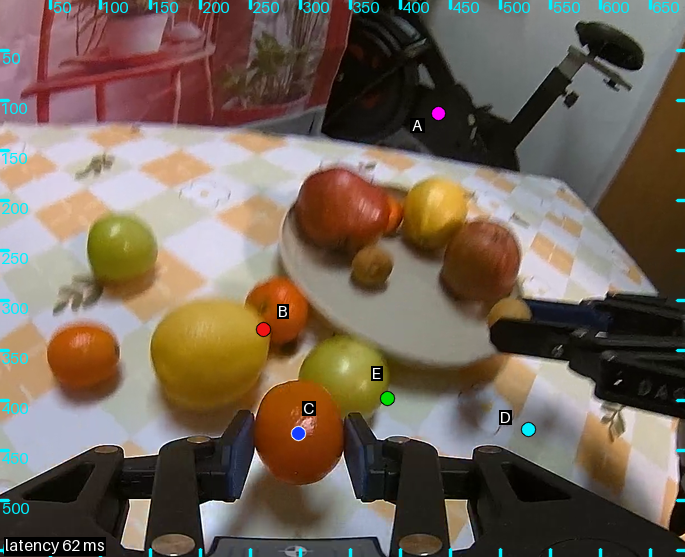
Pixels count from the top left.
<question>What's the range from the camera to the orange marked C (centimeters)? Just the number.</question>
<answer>14.2</answer>
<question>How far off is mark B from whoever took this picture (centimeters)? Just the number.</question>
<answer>21.0</answer>
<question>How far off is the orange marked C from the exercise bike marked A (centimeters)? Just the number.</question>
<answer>130.4</answer>
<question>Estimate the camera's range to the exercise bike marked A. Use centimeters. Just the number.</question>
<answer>125.9</answer>
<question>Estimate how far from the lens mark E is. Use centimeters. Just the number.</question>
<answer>24.4</answer>
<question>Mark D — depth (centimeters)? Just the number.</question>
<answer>25.3</answer>
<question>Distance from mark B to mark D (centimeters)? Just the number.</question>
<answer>18.9</answer>
